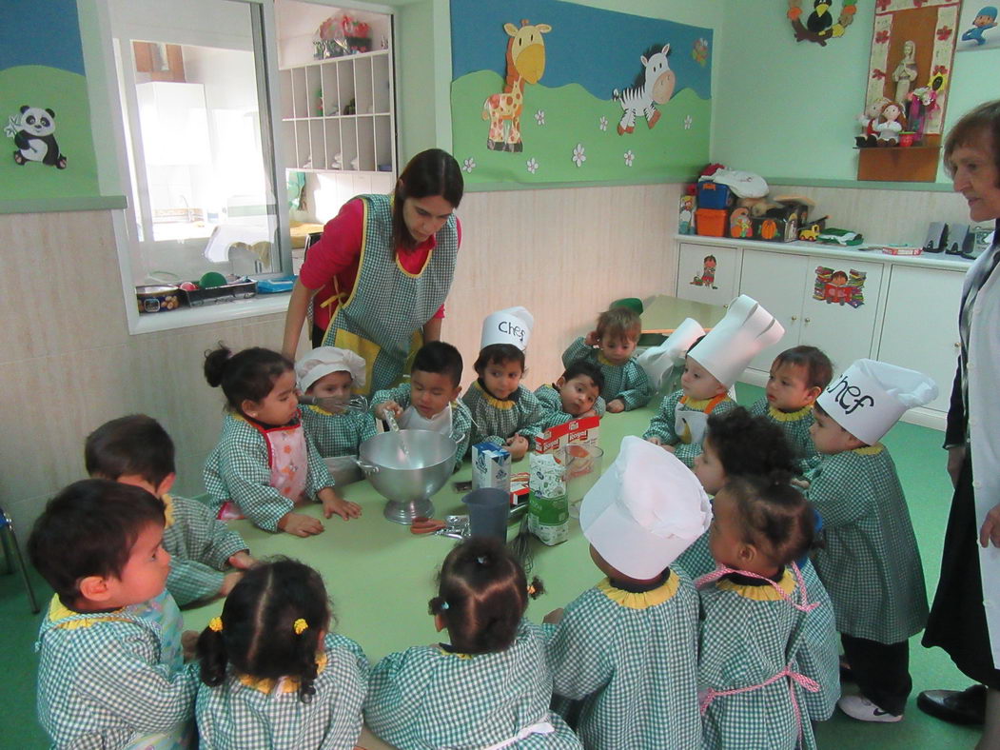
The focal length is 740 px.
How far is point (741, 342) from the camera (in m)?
2.080
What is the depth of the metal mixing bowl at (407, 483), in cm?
165.7
